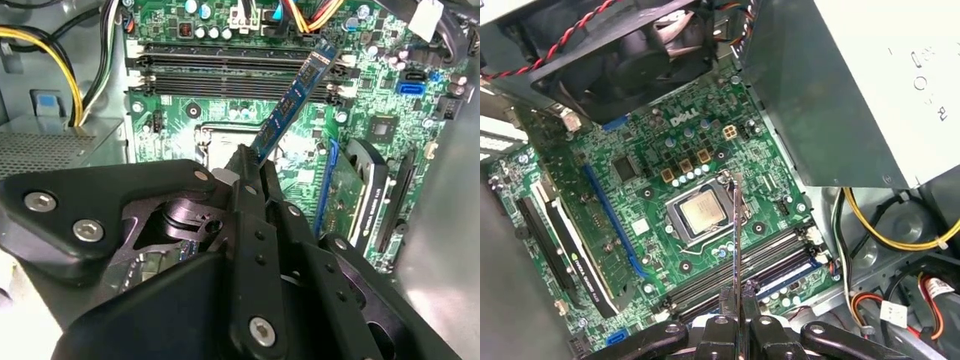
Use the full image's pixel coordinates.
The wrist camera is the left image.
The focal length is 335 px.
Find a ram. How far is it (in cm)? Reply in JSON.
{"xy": [291, 101], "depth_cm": 16.2}
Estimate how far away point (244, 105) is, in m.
0.254
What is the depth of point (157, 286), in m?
0.073
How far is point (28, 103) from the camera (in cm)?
27.1
